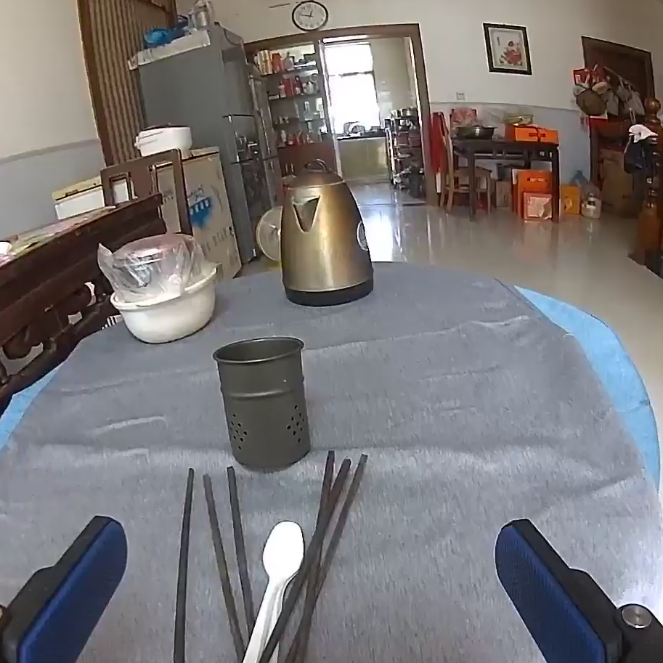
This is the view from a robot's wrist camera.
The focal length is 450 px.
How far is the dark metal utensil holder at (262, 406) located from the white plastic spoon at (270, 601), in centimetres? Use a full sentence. The distance from the dark metal utensil holder at (262, 406) to the white plastic spoon at (270, 601) is 16.8 centimetres.
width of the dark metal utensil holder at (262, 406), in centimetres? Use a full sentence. Measured across, the dark metal utensil holder at (262, 406) comes to 7.4 centimetres.
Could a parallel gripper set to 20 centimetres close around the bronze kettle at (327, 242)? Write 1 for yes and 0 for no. 1
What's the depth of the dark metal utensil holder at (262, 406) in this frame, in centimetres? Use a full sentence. In camera coordinates, the dark metal utensil holder at (262, 406) has a depth of 38.7 centimetres.
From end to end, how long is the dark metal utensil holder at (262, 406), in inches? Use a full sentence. The estimate for the length of the dark metal utensil holder at (262, 406) is 4.8 inches.
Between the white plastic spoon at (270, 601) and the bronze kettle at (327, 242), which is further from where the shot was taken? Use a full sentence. Between the bronze kettle at (327, 242) and the white plastic spoon at (270, 601), the more distant from the lens is the bronze kettle.
